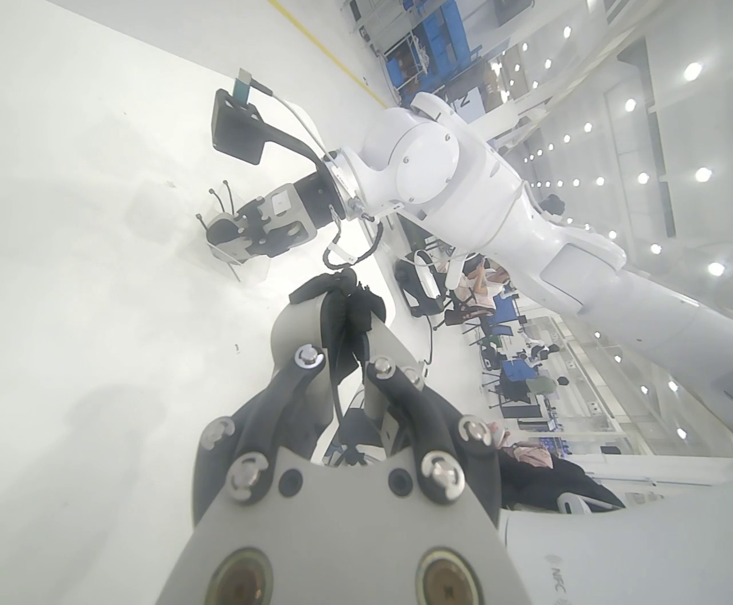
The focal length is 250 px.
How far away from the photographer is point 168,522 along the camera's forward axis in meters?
0.218

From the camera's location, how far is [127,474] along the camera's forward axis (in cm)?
20.6

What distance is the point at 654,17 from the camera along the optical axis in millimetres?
3665

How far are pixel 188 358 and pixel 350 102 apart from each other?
3582 mm

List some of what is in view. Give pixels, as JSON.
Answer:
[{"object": "clear holder", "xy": [233, 256]}]

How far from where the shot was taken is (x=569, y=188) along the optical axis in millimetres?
5321

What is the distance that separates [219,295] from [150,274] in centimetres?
7.2

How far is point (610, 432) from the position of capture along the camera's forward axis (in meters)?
4.139

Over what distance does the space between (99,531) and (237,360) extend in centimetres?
16.4

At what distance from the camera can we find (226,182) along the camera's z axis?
0.364 meters

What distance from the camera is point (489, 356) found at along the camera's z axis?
4.253m

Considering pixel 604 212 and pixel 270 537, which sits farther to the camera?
pixel 604 212

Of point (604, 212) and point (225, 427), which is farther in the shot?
point (604, 212)

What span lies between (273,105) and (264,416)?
64.7cm

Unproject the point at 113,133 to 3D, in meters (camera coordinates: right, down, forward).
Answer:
(-0.252, -0.175, 0.269)

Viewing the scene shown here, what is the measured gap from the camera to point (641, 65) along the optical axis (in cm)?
392.6

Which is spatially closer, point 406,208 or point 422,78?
point 406,208

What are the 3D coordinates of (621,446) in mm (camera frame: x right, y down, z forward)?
(4343, 2358, 4120)
